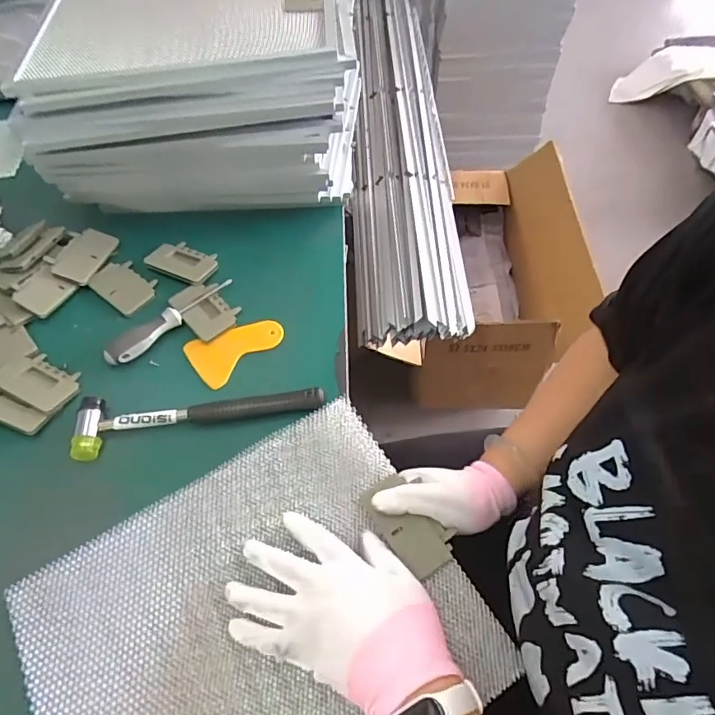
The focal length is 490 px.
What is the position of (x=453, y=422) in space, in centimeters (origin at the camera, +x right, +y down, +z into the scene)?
(24.4, 16.7, 125.2)

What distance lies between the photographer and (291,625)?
0.365 m

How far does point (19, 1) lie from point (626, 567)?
1.340 metres

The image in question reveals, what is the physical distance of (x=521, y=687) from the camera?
37.0cm

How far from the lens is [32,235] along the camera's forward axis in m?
0.617

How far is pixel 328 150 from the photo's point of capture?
0.537 m

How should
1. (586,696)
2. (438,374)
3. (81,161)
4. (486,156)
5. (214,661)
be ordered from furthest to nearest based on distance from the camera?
1. (486,156)
2. (438,374)
3. (81,161)
4. (214,661)
5. (586,696)

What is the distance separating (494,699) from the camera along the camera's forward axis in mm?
368

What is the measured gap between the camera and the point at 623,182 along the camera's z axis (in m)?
1.702

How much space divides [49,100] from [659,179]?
1.846 metres

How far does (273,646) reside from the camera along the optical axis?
365 millimetres

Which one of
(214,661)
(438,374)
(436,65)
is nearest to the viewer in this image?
(214,661)

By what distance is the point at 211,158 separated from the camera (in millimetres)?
555

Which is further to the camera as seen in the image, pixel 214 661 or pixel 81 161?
pixel 81 161

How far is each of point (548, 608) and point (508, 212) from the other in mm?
1053

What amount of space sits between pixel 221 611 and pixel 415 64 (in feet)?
3.811

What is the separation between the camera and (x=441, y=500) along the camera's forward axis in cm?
42.3

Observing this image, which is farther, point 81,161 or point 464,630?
point 81,161

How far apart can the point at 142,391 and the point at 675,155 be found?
194.5 centimetres

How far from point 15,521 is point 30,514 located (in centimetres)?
1.4

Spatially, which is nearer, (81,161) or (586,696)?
(586,696)

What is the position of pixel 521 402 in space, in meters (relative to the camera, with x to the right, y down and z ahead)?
(0.342, 0.093, 1.024)

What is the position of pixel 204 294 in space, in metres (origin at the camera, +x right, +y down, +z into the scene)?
(-0.179, -0.074, 0.578)
